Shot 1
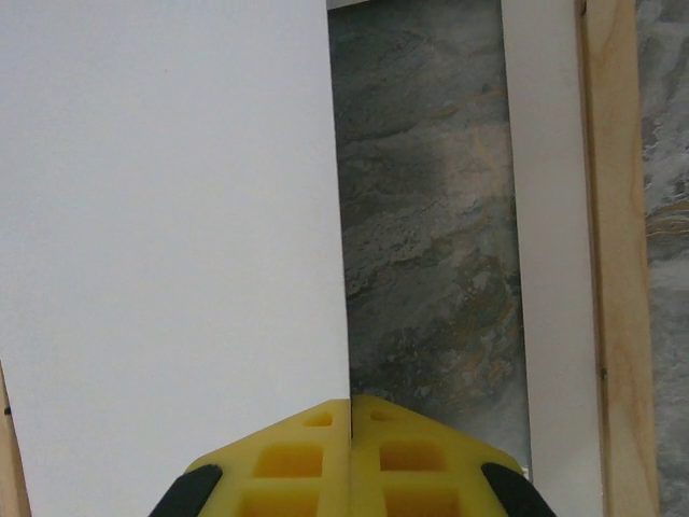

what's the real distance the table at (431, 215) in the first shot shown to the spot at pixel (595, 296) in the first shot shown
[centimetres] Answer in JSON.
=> {"estimate_cm": 7.2}
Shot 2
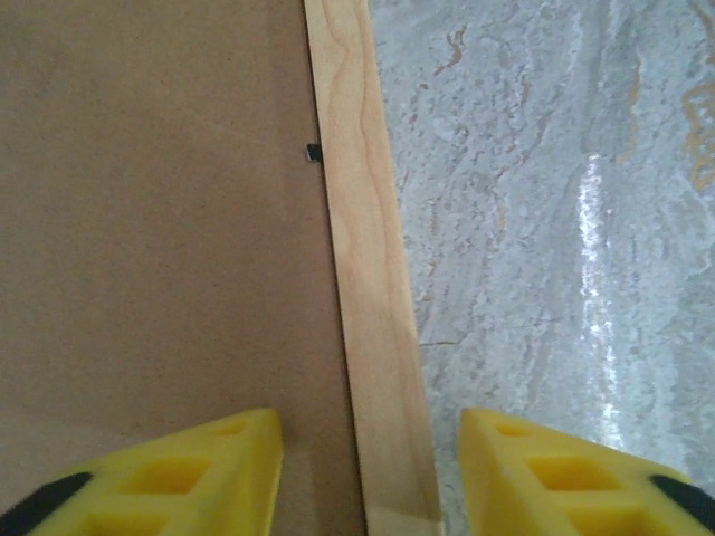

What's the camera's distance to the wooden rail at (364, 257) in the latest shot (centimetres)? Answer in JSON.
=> {"estimate_cm": 10.3}
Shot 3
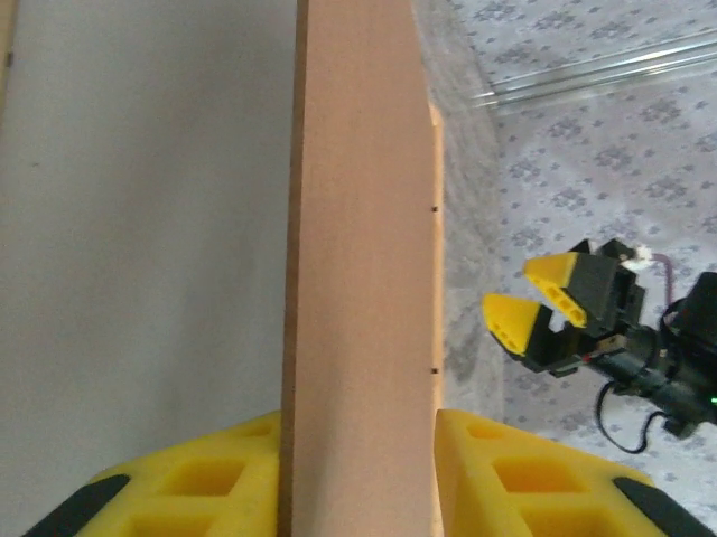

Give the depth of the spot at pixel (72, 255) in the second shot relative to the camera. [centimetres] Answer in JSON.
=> {"estimate_cm": 11.4}
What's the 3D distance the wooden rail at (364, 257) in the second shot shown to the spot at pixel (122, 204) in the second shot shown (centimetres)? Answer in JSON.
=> {"estimate_cm": 6.7}
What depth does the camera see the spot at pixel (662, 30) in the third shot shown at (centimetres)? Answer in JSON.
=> {"estimate_cm": 59.4}
